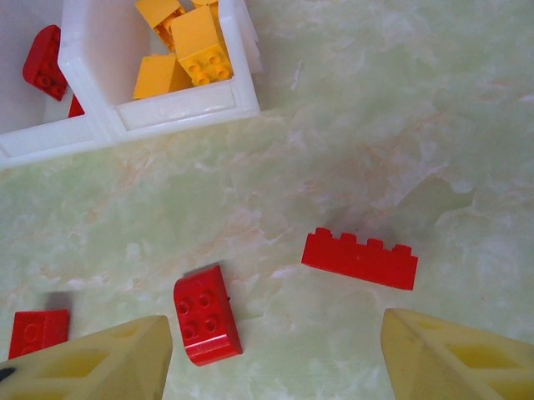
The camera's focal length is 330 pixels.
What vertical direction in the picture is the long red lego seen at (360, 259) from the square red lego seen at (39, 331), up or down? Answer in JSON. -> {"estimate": "up"}
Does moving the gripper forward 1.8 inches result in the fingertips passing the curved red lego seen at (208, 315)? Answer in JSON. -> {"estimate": false}
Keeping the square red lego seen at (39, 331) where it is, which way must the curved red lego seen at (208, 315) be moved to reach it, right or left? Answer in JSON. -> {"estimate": "left"}
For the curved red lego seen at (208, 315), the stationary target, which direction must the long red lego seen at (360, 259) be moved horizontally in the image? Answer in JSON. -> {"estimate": "left"}
